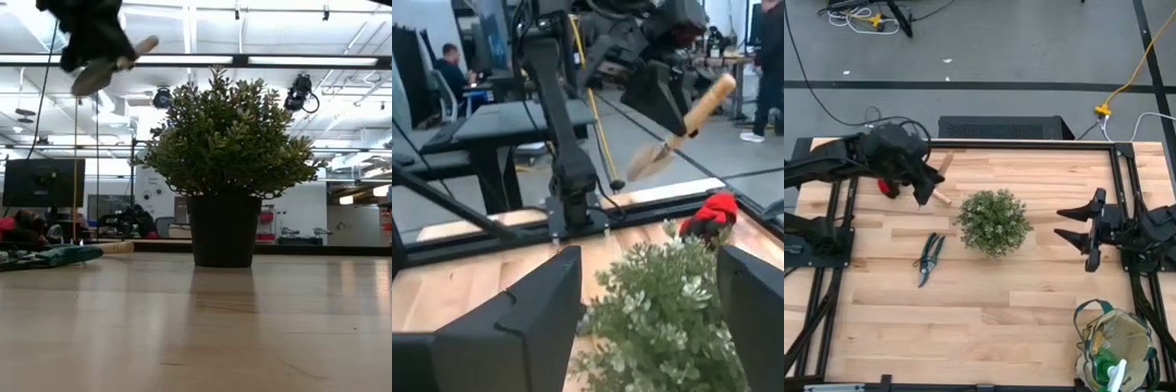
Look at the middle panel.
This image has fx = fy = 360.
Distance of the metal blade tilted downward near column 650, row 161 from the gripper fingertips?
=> About 0.30 meters from the metal blade tilted downward near column 650, row 161.
